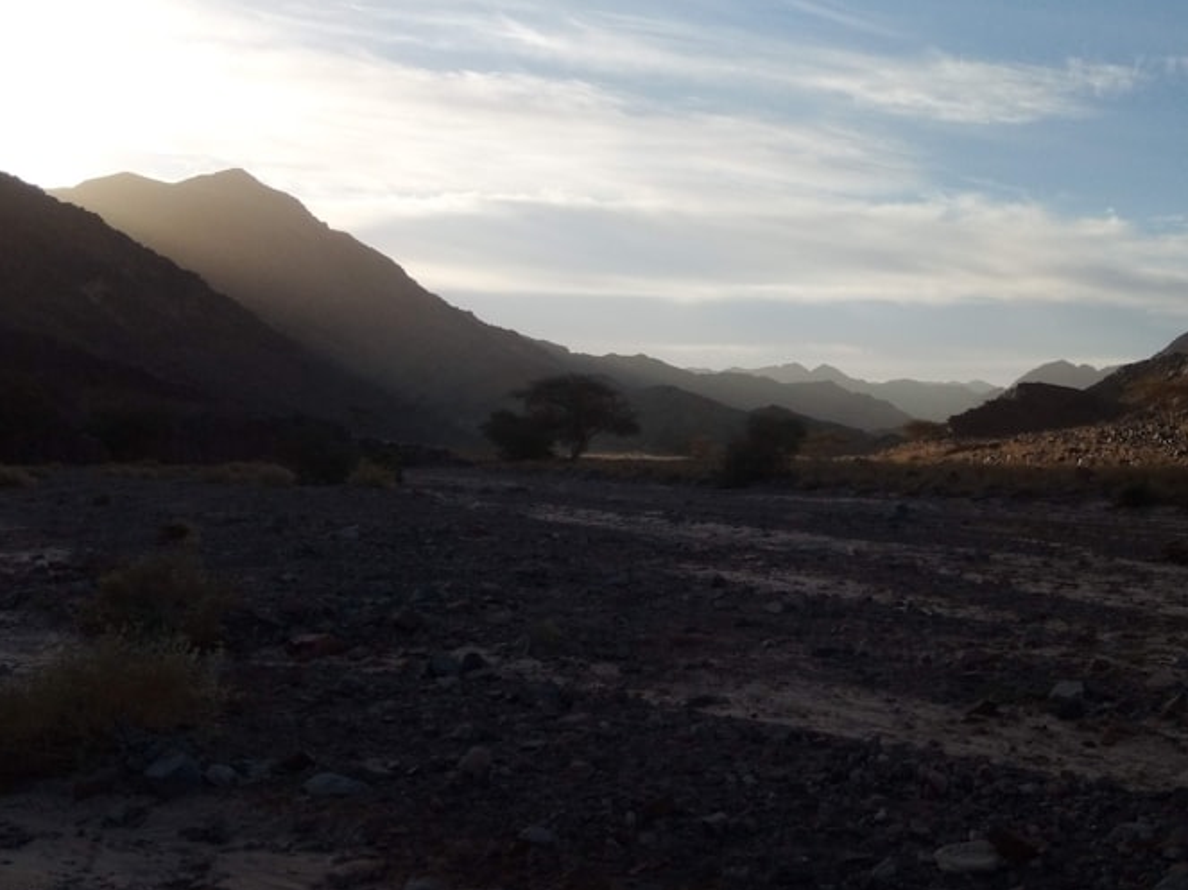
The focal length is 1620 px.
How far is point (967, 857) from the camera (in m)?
7.449
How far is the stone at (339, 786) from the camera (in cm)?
899.2
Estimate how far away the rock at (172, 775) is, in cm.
910.2
